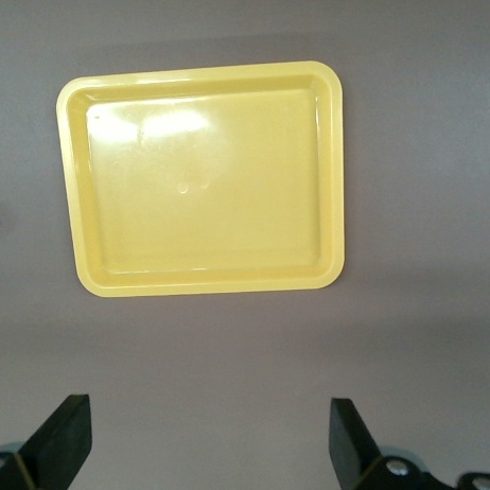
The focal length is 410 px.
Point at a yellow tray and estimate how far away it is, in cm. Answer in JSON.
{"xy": [204, 172], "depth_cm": 51.6}
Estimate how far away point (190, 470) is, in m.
0.587
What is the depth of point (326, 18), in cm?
47.8
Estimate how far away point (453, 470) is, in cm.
56.5
